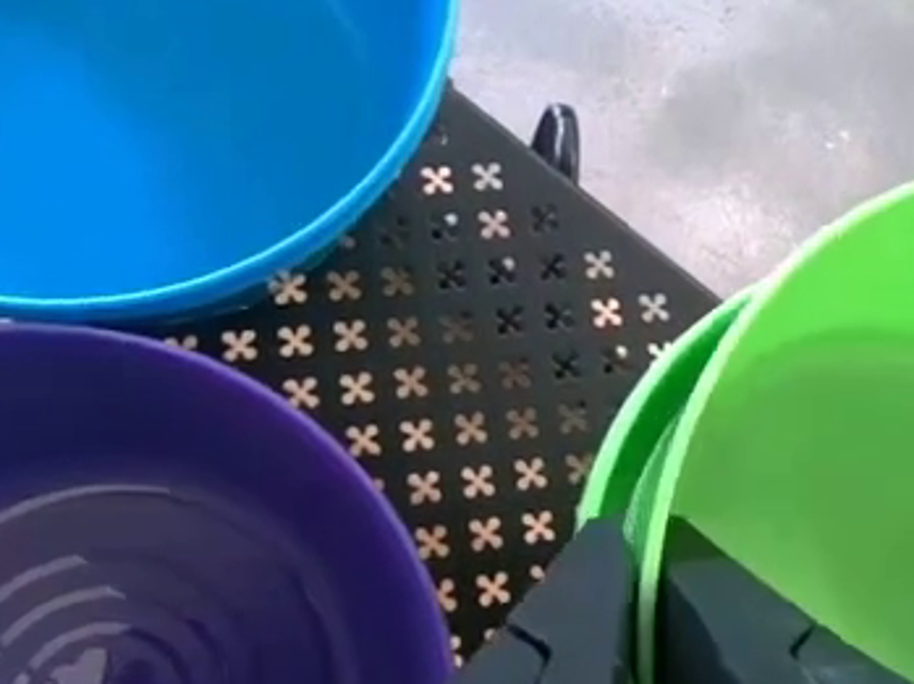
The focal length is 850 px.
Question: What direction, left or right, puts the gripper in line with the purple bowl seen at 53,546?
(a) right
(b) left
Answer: b

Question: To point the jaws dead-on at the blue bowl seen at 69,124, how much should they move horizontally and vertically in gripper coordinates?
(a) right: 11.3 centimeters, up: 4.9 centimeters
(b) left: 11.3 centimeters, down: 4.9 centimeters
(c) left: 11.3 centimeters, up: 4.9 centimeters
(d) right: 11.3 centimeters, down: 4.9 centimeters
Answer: c

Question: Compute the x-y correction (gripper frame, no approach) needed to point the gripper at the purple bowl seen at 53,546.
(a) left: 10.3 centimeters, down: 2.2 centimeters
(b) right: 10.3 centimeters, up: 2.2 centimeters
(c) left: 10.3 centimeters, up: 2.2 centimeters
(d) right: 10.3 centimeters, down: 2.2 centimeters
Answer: a

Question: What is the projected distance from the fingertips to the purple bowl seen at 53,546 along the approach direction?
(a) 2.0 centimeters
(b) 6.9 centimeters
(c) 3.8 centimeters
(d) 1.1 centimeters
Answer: c

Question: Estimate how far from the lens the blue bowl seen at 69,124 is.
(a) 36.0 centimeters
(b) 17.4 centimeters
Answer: b

